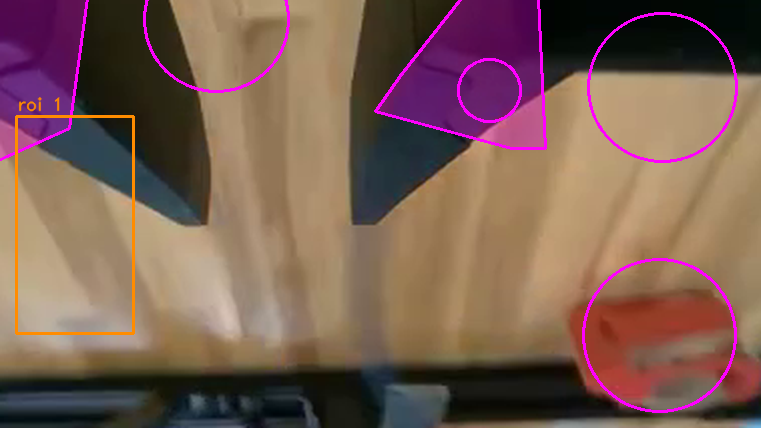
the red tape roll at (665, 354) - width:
4.4 in.
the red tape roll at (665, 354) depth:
17.6 in.
